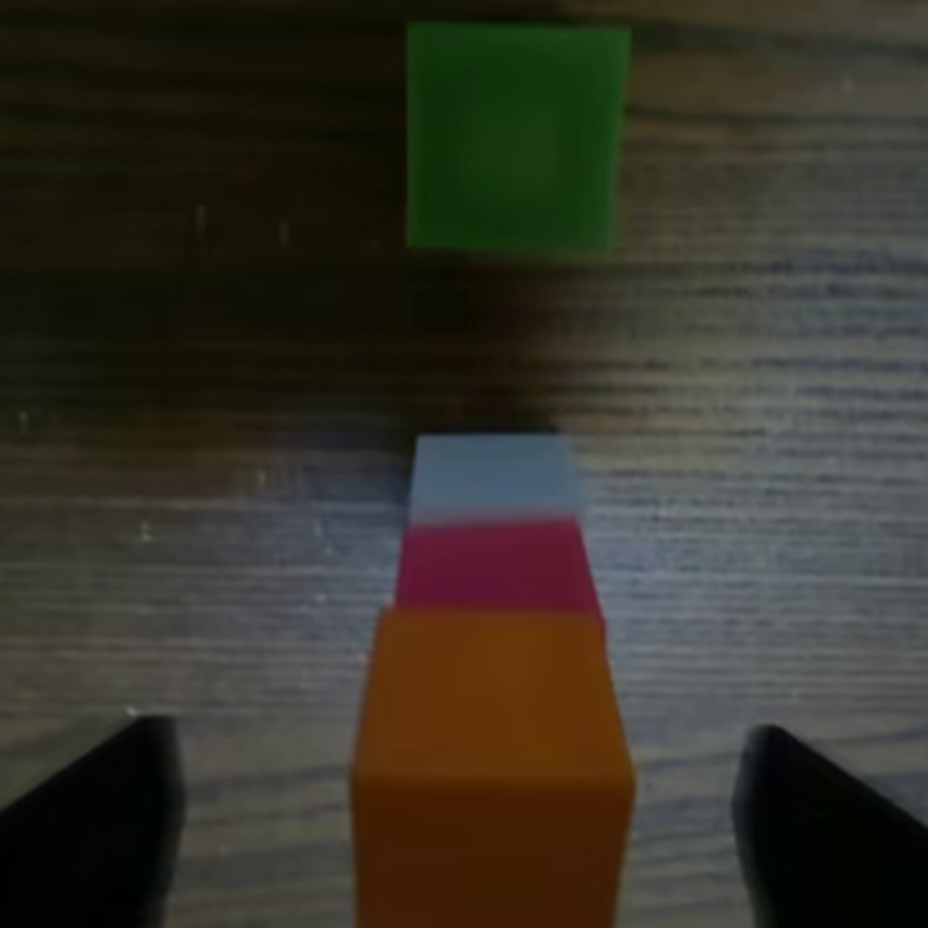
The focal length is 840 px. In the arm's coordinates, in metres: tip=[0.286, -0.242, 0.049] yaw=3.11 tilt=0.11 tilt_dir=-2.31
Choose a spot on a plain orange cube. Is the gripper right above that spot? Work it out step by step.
Plain orange cube: pixel (493, 764)
Where the gripper would land: (450, 775)
Offset right in the picture ~ 0.003 m
Offset up in the picture ~ 0.017 m
Picture right, in the arm's axes = (cos(yaw), sin(yaw)) = (cos(3.11), sin(3.11)) = (-1.000, 0.032)
Picture up, in the arm's axes = (-sin(yaw), cos(yaw)) = (-0.032, -1.000)
Move = offset right * picture right + offset up * picture up = 0.003 * (-1.000, 0.032) + 0.017 * (-0.032, -1.000) = (-0.004, -0.017) m
Goal = tip + move = (0.286, -0.242) + (-0.004, -0.017) = (0.282, -0.259) m
Length of the move = sqrt((-0.004)**2 + (-0.017)**2) = 0.017 m
Lined up (within 0.02 m)? 0.017 < 0.02, so yes
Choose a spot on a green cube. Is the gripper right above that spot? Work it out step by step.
Green cube: pixel (514, 86)
Where the gripper would land: (450, 775)
Offset right in the picture ~ 0.008 m
Offset up in the picture ~ 0.074 m
Picture right, in the arm's axes = (cos(yaw), sin(yaw)) = (cos(3.11), sin(3.11)) = (-1.000, 0.032)
Picture up, in the arm's axes = (-sin(yaw), cos(yaw)) = (-0.032, -1.000)
Move = offset right * picture right + offset up * picture up = 0.008 * (-1.000, 0.032) + 0.074 * (-0.032, -1.000) = (-0.010, -0.074) m
Goal = tip + move = (0.286, -0.242) + (-0.010, -0.074) = (0.276, -0.316) m
Length of the move = sqrt((-0.010)**2 + (-0.074)**2) = 0.075 m
Lined up (within 0.02 m)? 0.075 >= 0.02, so no
